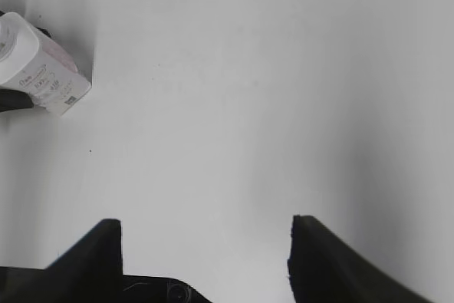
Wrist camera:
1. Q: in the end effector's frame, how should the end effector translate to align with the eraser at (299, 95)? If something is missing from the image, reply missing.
missing
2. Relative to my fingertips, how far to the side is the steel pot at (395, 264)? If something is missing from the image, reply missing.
missing
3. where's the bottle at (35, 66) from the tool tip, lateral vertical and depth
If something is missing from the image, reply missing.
146 mm to the left; 15 mm up; 245 mm forward
